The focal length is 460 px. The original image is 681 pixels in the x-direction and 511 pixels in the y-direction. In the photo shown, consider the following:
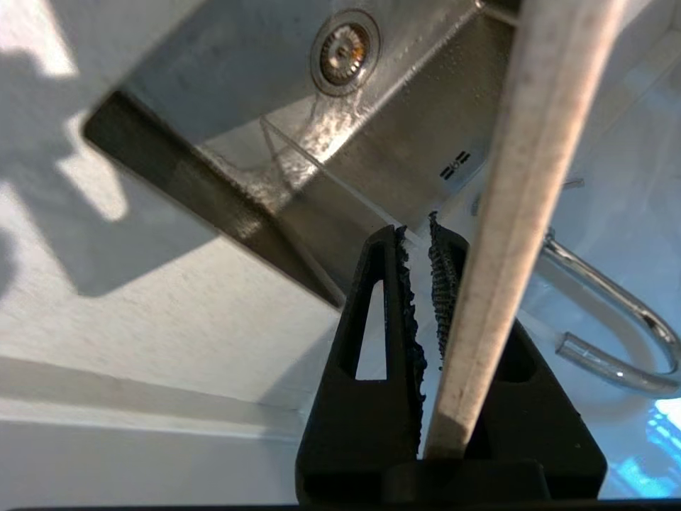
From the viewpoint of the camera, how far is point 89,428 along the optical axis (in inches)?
15.61

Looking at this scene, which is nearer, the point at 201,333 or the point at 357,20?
the point at 201,333

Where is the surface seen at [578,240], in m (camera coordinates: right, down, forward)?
(0.335, -0.021, 0.616)

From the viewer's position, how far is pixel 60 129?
0.275 m

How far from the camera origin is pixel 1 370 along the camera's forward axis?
1.116ft

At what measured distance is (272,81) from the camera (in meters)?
0.588

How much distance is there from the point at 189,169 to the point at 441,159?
0.338m

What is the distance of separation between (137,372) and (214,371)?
0.088 m

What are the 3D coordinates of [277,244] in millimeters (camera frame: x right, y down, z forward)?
(-89, -16, 655)

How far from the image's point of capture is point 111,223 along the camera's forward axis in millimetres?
330

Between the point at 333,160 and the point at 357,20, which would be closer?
the point at 357,20

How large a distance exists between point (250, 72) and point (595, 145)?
1.672 ft

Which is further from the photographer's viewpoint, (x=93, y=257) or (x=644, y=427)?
(x=644, y=427)

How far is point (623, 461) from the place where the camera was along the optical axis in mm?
496

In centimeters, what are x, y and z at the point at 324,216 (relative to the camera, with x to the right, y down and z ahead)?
(-2.3, -5.8, 68.4)

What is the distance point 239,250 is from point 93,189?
137 mm

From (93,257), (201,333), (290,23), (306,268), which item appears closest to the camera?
(93,257)

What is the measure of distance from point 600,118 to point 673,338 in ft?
1.207

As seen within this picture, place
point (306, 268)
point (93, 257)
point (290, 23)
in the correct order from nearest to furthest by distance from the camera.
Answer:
point (93, 257)
point (290, 23)
point (306, 268)

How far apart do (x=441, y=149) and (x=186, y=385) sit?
1.477ft

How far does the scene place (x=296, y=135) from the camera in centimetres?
66.1

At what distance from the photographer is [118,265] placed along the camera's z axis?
354 millimetres

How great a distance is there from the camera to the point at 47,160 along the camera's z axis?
28.1 centimetres
